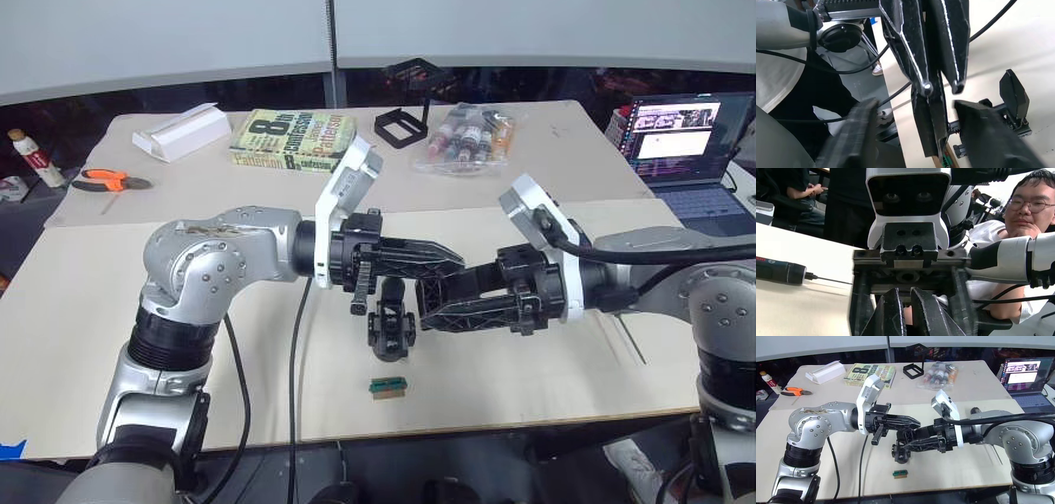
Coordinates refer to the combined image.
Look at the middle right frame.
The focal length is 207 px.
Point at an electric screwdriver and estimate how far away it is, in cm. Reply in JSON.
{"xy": [759, 267], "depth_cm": 35.1}
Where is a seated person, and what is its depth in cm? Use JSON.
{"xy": [1016, 207], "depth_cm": 81.1}
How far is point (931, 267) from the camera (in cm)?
13.2
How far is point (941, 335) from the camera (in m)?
0.062
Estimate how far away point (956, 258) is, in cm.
13.4
